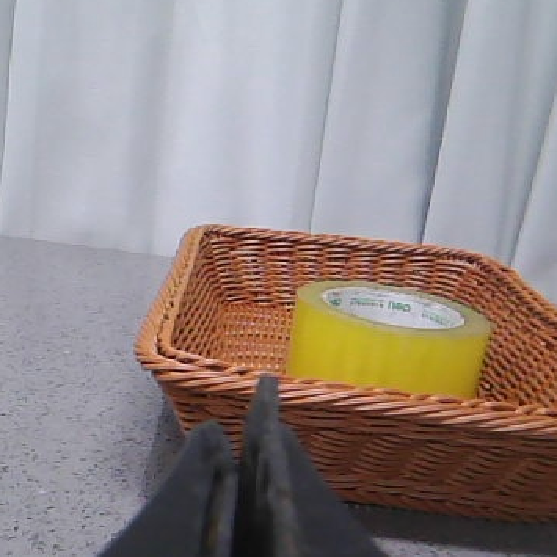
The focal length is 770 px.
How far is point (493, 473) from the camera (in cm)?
32.1
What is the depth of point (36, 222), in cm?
78.5
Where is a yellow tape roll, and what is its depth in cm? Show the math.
Pixel: (361, 333)
Opposite edges: (294, 324), (485, 350)
Size in the image = √((485 - 294)² + (350 - 324)²) = 193 px
True size ≈ 10.4 cm
Depth = focal length × true size / size in the image = 770 × 10.4 / 193 = 41.5 cm
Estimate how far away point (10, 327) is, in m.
0.523
